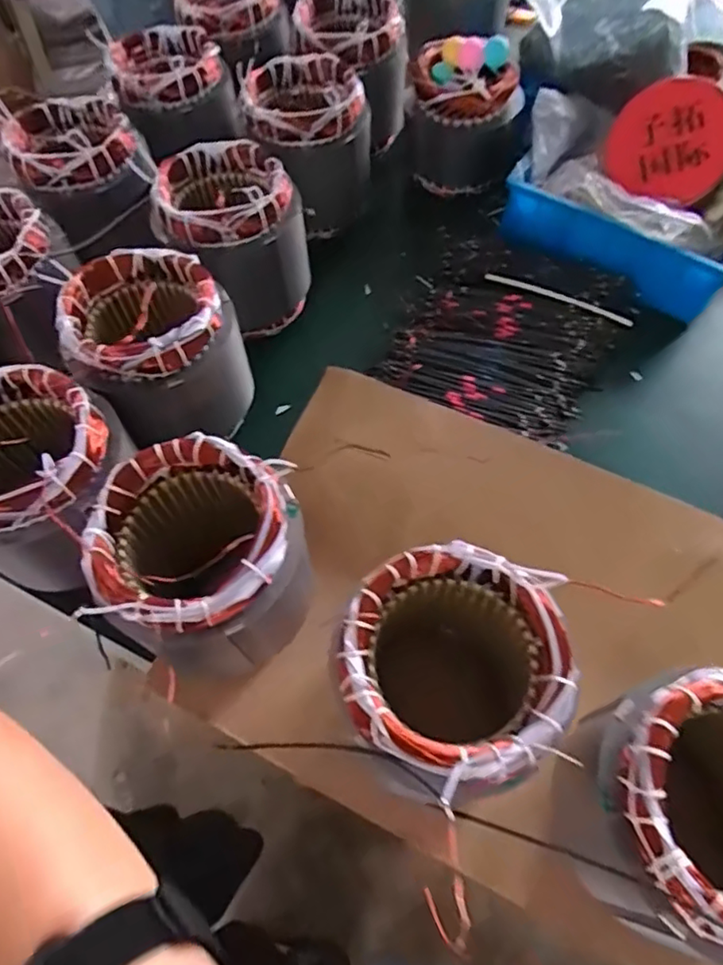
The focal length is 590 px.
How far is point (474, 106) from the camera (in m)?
0.724
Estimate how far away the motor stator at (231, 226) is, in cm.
66.2
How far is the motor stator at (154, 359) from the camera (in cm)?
58.4
